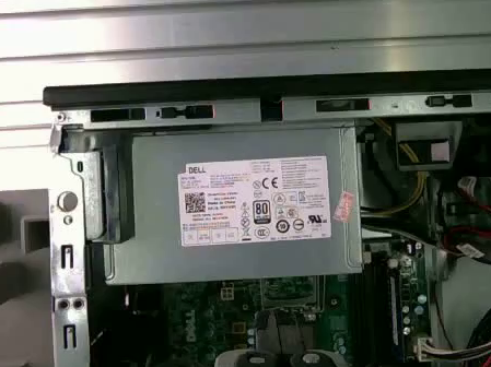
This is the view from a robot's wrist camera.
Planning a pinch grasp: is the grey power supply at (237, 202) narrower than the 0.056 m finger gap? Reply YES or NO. NO
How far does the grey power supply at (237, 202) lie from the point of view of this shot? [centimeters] 22.2 cm
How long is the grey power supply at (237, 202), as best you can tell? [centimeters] 11.4 cm
